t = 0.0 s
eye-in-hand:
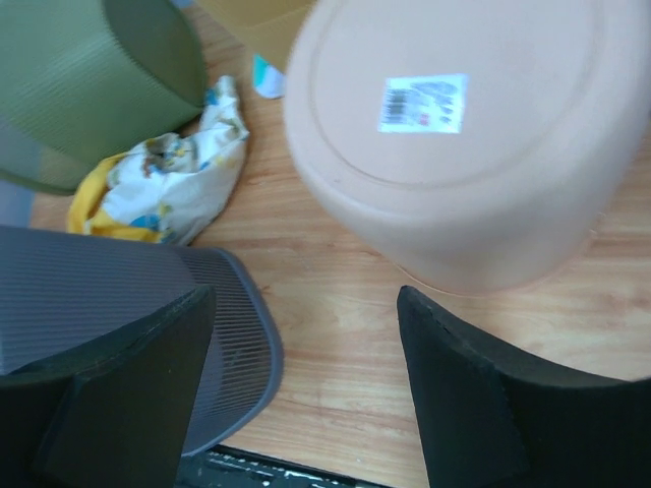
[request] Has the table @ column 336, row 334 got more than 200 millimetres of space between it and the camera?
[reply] Yes.
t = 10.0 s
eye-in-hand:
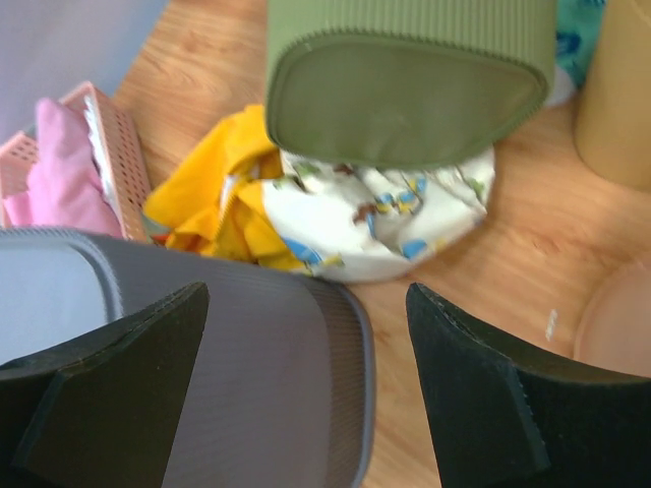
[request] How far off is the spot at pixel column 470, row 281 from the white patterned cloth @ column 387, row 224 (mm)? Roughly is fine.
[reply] Roughly 103 millimetres.
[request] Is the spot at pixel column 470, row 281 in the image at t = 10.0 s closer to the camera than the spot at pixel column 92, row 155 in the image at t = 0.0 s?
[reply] Yes.
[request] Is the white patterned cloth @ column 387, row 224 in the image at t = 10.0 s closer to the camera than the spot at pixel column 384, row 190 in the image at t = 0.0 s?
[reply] No.
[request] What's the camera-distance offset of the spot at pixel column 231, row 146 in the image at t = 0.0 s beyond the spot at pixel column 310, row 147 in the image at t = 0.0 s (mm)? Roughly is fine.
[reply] Roughly 299 millimetres.
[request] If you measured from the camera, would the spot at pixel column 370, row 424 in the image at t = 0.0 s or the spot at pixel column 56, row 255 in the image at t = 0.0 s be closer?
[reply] The spot at pixel column 56, row 255 in the image at t = 0.0 s.
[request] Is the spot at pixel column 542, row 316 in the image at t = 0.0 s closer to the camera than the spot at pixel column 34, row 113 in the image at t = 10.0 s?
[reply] Yes.
